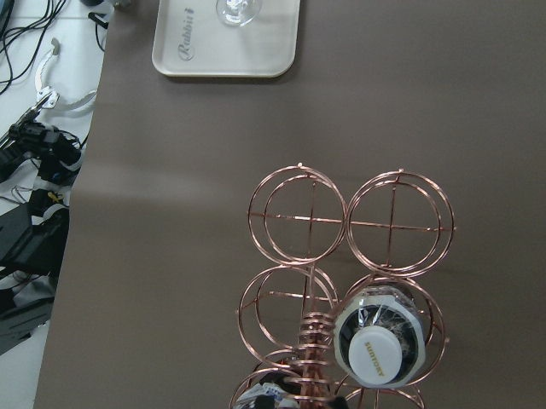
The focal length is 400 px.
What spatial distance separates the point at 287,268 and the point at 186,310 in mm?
151

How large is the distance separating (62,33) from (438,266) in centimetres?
98.9

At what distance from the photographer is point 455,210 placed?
0.496m

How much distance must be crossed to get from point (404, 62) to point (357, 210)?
215 millimetres

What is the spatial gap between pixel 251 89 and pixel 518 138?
1.181ft

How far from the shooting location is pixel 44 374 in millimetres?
564

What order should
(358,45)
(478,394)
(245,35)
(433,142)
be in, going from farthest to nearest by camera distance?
(245,35) → (358,45) → (433,142) → (478,394)

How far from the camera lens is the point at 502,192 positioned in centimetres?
48.9

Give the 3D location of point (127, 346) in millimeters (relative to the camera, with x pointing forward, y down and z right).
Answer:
(549, 193, -202)

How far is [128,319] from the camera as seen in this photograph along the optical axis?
55.5 cm

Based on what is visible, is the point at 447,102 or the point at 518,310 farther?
the point at 447,102

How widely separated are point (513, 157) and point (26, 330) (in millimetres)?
806

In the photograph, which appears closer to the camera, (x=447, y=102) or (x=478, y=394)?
(x=478, y=394)

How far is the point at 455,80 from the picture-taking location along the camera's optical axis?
52.5 centimetres

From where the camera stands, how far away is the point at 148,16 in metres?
0.638

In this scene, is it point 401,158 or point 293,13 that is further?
point 293,13

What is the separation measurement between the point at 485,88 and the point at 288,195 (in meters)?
0.292

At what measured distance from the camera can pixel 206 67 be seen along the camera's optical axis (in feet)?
1.968

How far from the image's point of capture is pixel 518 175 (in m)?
0.489

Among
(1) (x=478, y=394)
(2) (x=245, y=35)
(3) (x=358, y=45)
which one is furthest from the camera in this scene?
(2) (x=245, y=35)

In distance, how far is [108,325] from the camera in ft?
1.834

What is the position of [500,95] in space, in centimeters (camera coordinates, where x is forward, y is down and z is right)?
(51.0, -14.3, 29.2)

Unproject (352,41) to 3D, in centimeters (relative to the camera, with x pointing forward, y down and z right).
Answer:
(56.4, -23.5, 11.3)
